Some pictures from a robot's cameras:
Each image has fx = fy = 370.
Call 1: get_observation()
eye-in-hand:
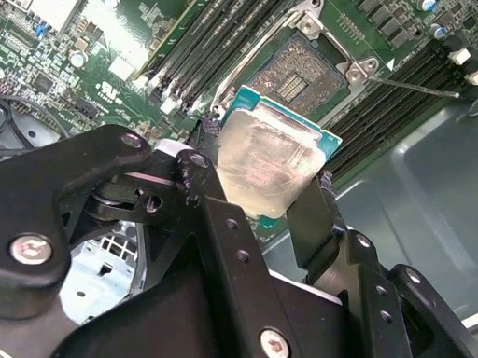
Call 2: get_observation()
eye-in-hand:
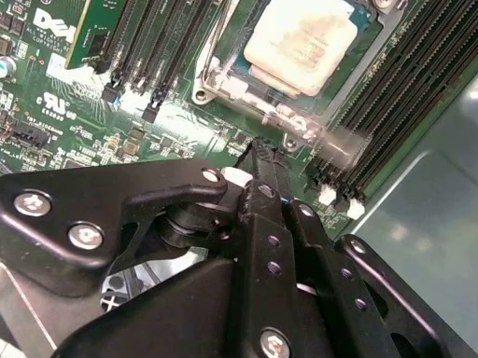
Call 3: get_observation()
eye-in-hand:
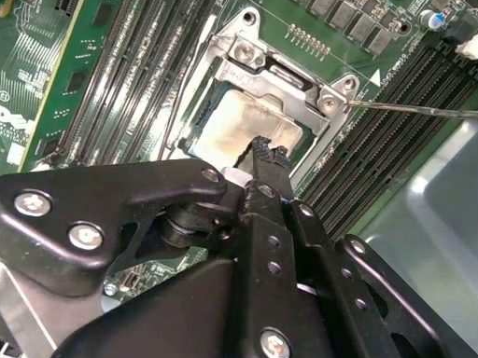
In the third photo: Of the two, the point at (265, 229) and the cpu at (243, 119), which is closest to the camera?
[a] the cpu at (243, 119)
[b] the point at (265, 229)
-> b
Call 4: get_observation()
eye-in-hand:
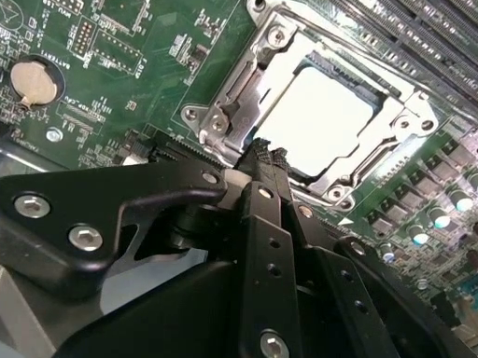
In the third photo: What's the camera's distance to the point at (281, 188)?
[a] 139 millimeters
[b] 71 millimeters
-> a
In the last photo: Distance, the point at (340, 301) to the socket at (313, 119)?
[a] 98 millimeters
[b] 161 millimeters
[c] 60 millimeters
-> a
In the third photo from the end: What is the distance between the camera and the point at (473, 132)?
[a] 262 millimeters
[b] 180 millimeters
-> b
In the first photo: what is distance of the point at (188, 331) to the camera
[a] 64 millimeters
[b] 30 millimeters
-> a
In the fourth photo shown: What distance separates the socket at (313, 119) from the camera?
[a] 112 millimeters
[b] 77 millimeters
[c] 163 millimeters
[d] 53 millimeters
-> c
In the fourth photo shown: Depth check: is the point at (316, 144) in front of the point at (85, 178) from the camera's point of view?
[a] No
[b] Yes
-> a
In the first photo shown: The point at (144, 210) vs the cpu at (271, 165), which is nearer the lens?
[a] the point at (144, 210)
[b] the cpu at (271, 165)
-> a
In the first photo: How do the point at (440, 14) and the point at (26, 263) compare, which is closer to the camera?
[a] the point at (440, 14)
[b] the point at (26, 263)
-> b
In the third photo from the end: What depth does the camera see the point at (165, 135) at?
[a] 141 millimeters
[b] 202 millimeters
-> b
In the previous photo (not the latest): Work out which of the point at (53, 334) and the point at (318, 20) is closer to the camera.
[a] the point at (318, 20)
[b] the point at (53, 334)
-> b
